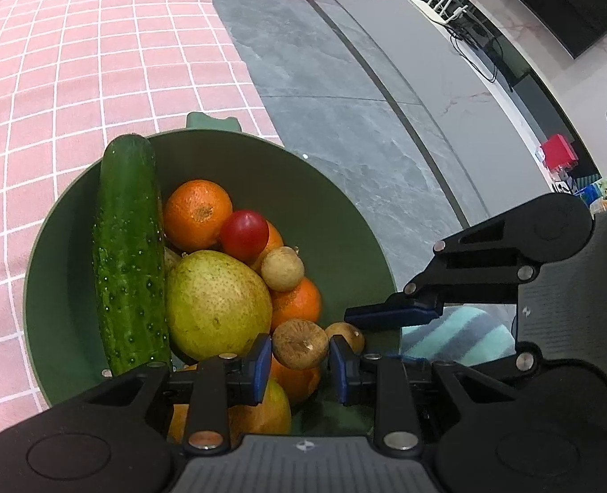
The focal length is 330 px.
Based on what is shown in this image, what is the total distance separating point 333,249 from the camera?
217mm

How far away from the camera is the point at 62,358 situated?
0.117 meters

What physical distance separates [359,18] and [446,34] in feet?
1.690

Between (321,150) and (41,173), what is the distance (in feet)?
2.624

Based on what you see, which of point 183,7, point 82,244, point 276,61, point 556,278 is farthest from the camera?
point 276,61

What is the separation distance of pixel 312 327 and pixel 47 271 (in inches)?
5.05

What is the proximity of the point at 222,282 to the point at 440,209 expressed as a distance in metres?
1.031

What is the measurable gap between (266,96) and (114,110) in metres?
0.759

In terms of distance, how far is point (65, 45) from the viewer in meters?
0.241

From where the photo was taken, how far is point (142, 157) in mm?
135

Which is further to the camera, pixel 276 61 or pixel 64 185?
pixel 276 61

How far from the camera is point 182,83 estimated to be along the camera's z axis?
0.284 metres

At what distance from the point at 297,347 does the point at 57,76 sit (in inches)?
13.07

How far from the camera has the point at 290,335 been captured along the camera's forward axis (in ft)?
0.475

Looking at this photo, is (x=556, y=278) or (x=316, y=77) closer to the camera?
(x=556, y=278)

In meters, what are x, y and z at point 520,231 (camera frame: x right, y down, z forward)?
(0.100, -0.008, 0.130)

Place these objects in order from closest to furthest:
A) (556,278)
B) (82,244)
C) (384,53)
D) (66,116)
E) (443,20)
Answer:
(556,278) → (82,244) → (66,116) → (443,20) → (384,53)

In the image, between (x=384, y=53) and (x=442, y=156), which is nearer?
(x=442, y=156)

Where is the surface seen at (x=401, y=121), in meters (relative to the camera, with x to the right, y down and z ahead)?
(0.375, -0.481, 1.171)

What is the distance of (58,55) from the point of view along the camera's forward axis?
0.234 meters

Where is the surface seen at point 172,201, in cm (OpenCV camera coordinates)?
(-7.6, -2.7, 18.0)

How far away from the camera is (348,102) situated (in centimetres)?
107.3

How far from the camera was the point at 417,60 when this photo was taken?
4.120ft
